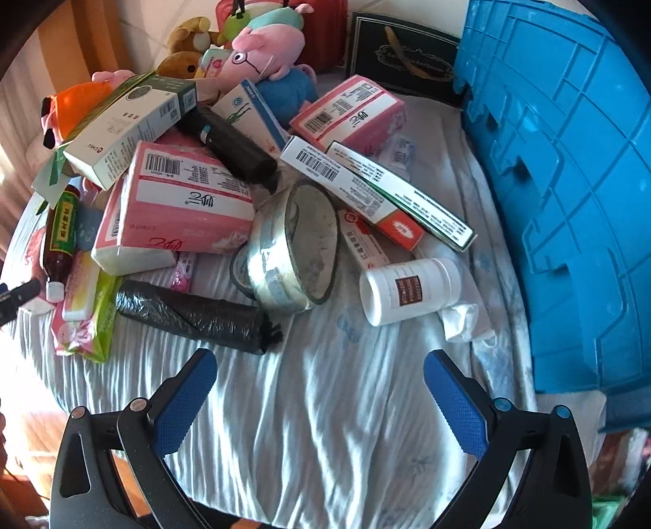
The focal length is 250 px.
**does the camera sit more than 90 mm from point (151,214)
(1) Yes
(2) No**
1

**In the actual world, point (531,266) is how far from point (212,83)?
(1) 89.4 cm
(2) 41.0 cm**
2

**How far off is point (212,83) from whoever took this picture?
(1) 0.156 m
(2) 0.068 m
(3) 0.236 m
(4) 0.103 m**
3

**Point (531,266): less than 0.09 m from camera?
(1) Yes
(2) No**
2

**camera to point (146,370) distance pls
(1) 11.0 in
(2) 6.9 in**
2

